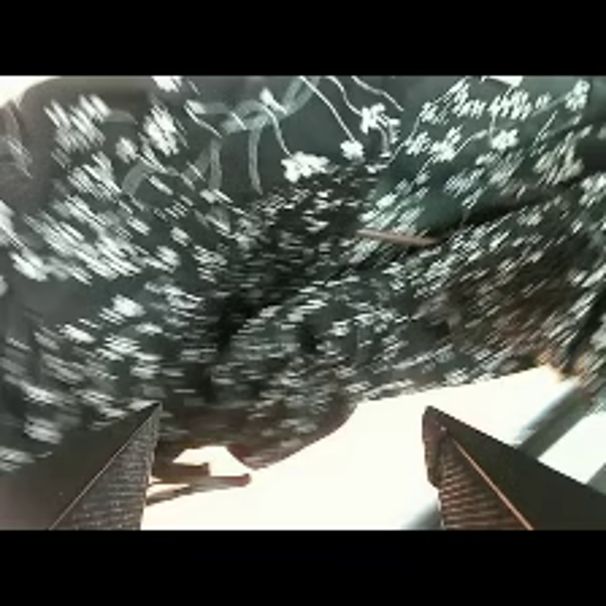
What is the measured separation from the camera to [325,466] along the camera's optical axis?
437 mm

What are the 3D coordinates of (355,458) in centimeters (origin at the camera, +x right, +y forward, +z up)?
(5.0, 45.0, -10.0)

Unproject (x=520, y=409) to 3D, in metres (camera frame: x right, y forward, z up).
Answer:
(0.197, 0.537, -0.080)

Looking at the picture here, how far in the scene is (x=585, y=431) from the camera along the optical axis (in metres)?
0.571

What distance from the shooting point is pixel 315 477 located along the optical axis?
1.413 feet

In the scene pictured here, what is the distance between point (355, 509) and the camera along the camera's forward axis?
44.2 centimetres

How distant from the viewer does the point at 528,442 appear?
1.759 feet

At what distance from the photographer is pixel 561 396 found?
56.3cm

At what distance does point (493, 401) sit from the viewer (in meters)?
0.523

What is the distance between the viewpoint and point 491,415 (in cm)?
52.0

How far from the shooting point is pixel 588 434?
22.52 inches
